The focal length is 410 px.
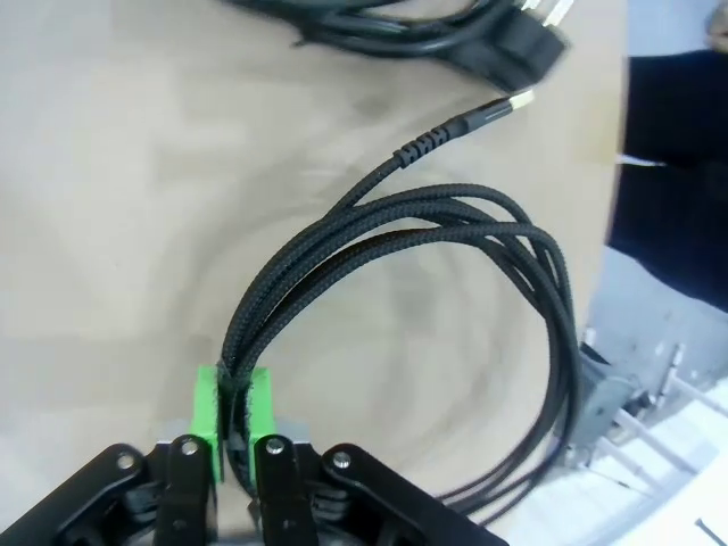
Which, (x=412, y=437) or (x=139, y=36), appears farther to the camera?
(x=412, y=437)

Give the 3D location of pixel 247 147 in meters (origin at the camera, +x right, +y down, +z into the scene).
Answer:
(-0.042, -0.048, 0.139)

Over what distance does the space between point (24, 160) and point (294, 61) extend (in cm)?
10.8

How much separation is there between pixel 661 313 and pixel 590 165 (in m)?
2.170

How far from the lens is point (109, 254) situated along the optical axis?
0.135 m

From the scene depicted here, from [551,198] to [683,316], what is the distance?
249.9 centimetres

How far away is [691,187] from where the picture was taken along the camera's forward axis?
395mm

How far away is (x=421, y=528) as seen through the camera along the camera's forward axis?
7.6cm

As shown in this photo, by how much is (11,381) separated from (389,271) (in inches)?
7.15

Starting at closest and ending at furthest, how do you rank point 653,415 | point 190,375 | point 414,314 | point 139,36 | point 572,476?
1. point 139,36
2. point 190,375
3. point 414,314
4. point 572,476
5. point 653,415

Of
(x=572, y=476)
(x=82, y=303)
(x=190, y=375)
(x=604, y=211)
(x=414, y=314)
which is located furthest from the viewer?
(x=572, y=476)

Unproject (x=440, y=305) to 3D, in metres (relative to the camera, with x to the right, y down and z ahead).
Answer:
(0.036, 0.011, 0.192)

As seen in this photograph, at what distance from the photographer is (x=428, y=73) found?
15.0 centimetres

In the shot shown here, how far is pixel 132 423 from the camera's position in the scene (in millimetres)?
161

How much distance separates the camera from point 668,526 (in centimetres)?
67.5

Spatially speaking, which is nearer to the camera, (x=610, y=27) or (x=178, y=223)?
(x=178, y=223)

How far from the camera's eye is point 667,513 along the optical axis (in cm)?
62.1

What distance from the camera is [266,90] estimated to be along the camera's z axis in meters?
0.134

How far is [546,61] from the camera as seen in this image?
0.433ft

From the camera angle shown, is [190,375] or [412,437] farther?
[412,437]

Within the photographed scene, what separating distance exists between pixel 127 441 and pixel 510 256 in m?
0.188

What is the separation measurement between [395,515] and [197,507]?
4.3cm

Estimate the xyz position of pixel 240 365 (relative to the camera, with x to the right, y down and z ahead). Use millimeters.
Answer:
(-39, 27, 125)
